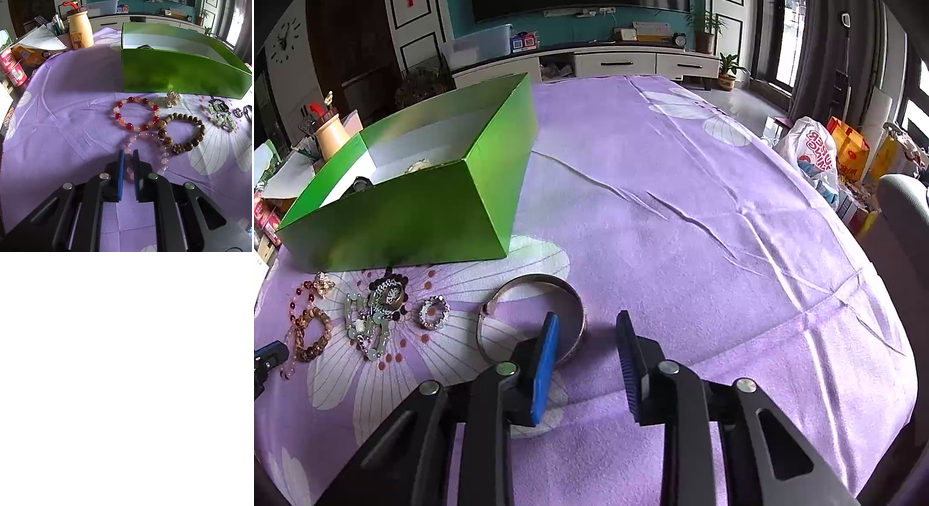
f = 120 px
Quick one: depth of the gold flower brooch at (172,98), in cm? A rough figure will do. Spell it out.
Sixteen centimetres
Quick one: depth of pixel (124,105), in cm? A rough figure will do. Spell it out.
Seventeen centimetres
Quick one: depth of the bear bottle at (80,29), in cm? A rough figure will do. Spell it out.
Twenty-four centimetres
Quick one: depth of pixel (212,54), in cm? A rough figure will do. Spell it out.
Twenty-four centimetres
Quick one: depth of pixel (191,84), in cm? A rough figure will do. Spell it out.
Sixteen centimetres
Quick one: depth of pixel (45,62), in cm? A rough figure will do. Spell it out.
Twenty-six centimetres
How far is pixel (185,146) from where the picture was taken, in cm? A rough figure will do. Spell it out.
Thirteen centimetres
